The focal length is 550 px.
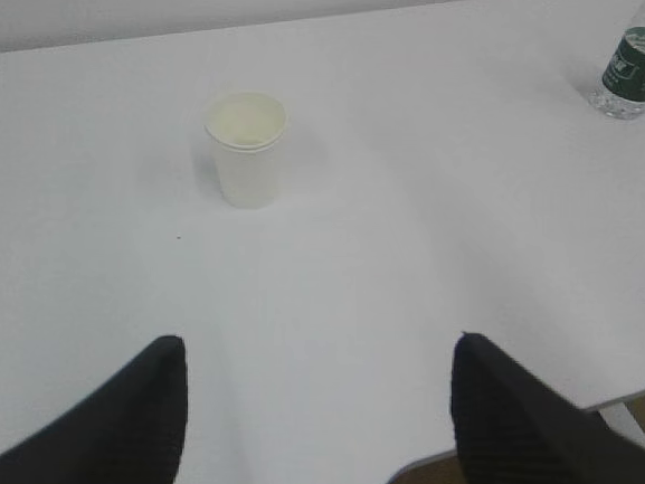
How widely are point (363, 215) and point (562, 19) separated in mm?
448

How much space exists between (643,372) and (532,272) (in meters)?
0.106

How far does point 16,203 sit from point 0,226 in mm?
26

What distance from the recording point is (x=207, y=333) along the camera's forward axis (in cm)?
41.0

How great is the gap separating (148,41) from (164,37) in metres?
0.021

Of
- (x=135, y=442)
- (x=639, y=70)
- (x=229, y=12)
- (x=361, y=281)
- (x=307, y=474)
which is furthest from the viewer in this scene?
(x=229, y=12)

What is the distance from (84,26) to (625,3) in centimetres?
71.2

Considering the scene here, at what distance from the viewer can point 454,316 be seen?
0.434 metres

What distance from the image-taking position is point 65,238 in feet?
1.492

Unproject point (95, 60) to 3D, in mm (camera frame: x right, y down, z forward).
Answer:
(-253, -202, 609)

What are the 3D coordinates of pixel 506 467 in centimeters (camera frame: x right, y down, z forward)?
(3.0, 3.7, 9.2)

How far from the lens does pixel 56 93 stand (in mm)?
569

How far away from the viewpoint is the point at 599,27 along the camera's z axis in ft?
2.358

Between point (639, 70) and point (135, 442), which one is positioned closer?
point (135, 442)

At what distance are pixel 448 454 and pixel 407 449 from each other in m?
0.027

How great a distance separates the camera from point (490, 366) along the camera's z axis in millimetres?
103

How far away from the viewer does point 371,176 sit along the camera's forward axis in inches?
20.70

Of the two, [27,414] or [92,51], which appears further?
[92,51]

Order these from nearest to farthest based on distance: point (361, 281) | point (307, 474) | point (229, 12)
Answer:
point (307, 474), point (361, 281), point (229, 12)

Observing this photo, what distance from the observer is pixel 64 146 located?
52.1 centimetres

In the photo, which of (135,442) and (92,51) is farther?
(92,51)

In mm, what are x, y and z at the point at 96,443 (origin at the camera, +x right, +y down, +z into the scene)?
(-32, 28, 77)

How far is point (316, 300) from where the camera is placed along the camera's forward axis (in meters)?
0.435
